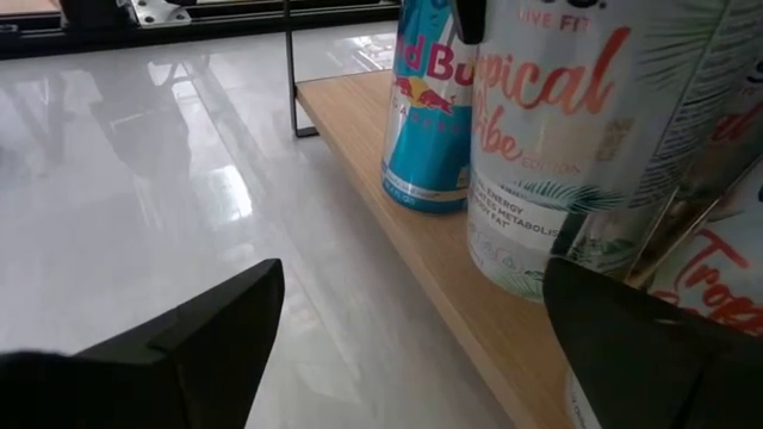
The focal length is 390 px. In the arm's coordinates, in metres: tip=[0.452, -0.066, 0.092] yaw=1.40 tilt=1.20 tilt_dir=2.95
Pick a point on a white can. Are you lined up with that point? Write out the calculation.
White can: at (560, 142)
Where the gripper would land if lowered vertically: (393, 409)
Gap right in the image: about 0.028 m
Gap up in the image: about 0.006 m
Image right, in the arm's axes = (cos(yaw), sin(yaw)) = (cos(1.40), sin(1.40)) = (0.170, 0.985)
Image up, in the arm's axes = (-sin(yaw), cos(yaw)) = (-0.985, 0.170)
Move = gap right * image right + gap up * image up = 0.028 * (0.170, 0.985) + 0.006 * (-0.985, 0.170) = (-0.001, 0.029) m
Target = tip + move = (0.452, -0.066) + (-0.001, 0.029) = (0.451, -0.037) m
Length of the move = sqrt((-0.001)^2 + 0.029^2) = 0.029 m
Lined up (within 0.02 m)? 0.029 >= 0.02, so no
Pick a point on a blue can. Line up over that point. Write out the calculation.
Blue can: at (432, 101)
Where the gripper would land if lowered vertically: (393, 409)
Gap right in the image: about 0.009 m
Gap up in the image: about 0.075 m
Image right, in the arm's axes = (cos(yaw), sin(yaw)) = (cos(1.40), sin(1.40)) = (0.170, 0.985)
Image up, in the arm's axes = (-sin(yaw), cos(yaw)) = (-0.985, 0.170)
Move = gap right * image right + gap up * image up = 0.009 * (0.170, 0.985) + 0.075 * (-0.985, 0.170) = (-0.072, 0.022) m
Target = tip + move = (0.452, -0.066) + (-0.072, 0.022) = (0.380, -0.044) m
Length of the move = sqrt((-0.072)^2 + 0.022^2) = 0.075 m
Lined up to begin with (within 0.02 m)? 0.075 >= 0.02, so no
